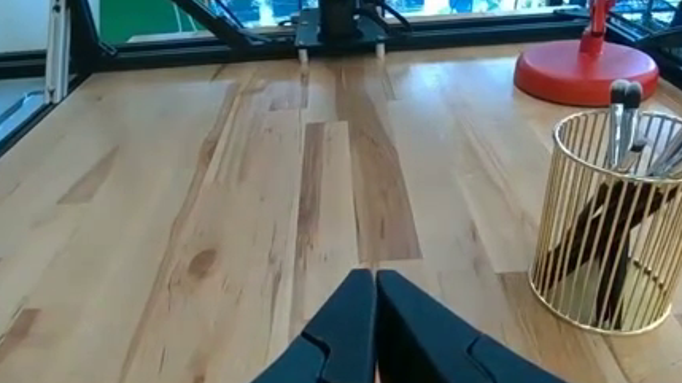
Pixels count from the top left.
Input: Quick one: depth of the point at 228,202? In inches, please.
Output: 16.6
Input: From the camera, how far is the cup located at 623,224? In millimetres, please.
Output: 262
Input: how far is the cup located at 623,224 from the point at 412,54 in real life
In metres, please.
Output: 0.500
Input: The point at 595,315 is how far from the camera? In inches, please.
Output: 11.3
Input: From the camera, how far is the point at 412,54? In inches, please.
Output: 28.1
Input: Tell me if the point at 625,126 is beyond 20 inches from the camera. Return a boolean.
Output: False
